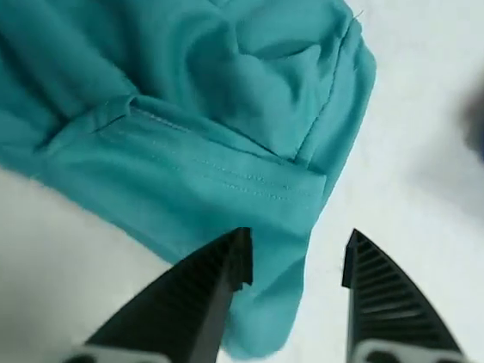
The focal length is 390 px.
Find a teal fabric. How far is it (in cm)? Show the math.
Location: (192, 108)
Edges: (10, 169), (340, 169)
Apparent size = 340 - 10 = 330 px
Actual size: about 16.4 cm
Depth = focal length * actual size / apparent size = 390 * 16.4 / 330 = 19.4 cm
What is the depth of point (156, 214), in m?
0.20
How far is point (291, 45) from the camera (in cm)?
19.4
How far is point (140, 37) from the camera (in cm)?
18.4
